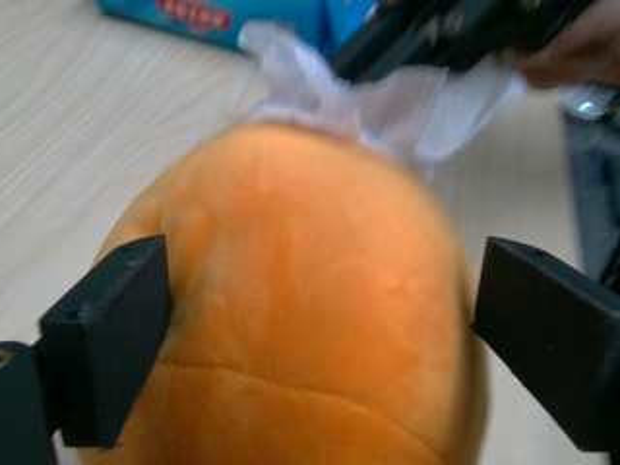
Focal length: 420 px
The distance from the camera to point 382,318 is nine centimetres.
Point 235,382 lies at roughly nine centimetres from the camera.
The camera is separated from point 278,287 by nine centimetres.
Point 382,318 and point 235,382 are three centimetres apart.
